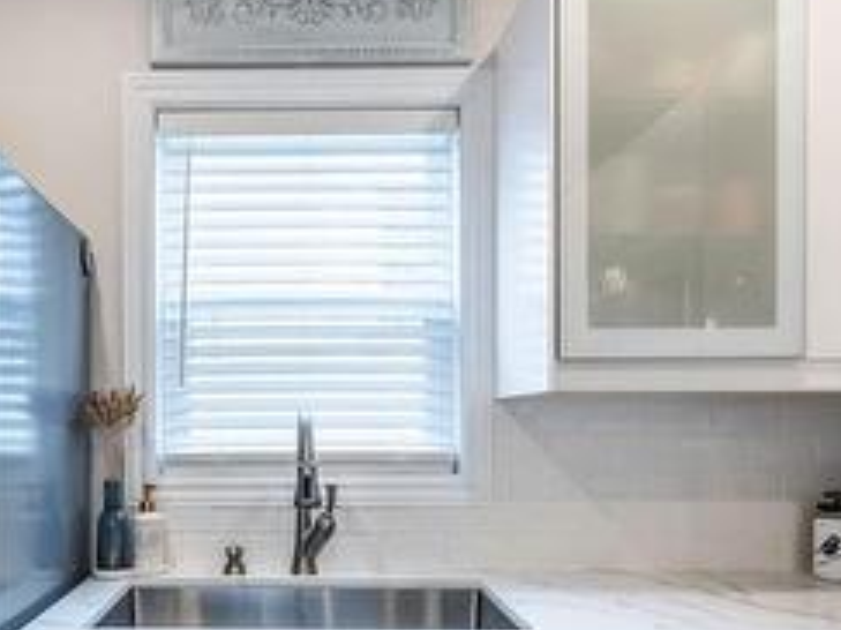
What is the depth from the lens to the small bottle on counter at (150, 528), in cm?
197.1
